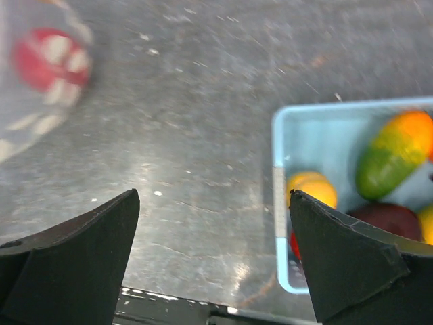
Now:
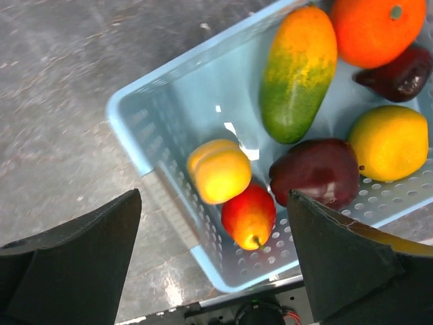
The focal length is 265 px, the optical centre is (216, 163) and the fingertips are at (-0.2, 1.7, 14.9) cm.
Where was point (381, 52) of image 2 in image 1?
out of view
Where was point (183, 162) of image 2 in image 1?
[286, 177]
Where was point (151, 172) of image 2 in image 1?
[282, 167]
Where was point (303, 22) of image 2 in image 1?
[417, 119]
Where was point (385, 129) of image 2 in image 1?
out of view
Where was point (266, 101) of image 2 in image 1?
[369, 159]
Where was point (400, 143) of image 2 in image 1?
out of view
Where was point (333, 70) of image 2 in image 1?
[425, 158]
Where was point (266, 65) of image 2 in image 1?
[376, 136]
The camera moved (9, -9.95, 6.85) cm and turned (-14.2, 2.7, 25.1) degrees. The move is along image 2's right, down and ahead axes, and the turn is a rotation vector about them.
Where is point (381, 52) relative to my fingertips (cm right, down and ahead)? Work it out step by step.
In image 1: out of view, so can't triangulate
Estimated depth ≈ 22.9 cm
Right of the camera ≈ 14.5 cm
Down from the camera ≈ -9.7 cm
Offset = (right, down, depth) - fingertips = (14.5, -9.7, 22.9) - (-0.2, 1.7, 14.9) = (14.7, -11.4, 8.0) cm
Would the fingertips close on that exact spot? no
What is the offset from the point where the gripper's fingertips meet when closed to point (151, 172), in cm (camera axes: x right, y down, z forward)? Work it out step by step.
In image 1: (282, 167)
Lens distortion: small
Without the rotation = (282, 167) rotated by (14.2, -2.7, -25.1) degrees = (252, 76)
Parallax in x = 252 - 151 = 101 px
Pixels from centre = 252 - 216 = 36 px
Depth = (focal length * move right - pixels from centre * move ahead) / parallax = (265 * 9 - 36 * 6.85) / 101 = (2385 - 246.6) / 101 = 2138.4 / 101 = 21.2 cm
Right of the camera = (x - centre x) * depth / focal length = (151 - 216) * 21.2 / 265 = -5.2 cm
Down from the camera = (y - centre y) * depth / focal length = (172 - 163) * 21.2 / 265 = 0.7 cm
Offset = (right, down, depth) - fingertips = (-5.2, 0.7, 21.2) - (-0.2, 1.7, 14.9) = (-5.0, -1.0, 6.3) cm
Would the fingertips close on that exact spot? no
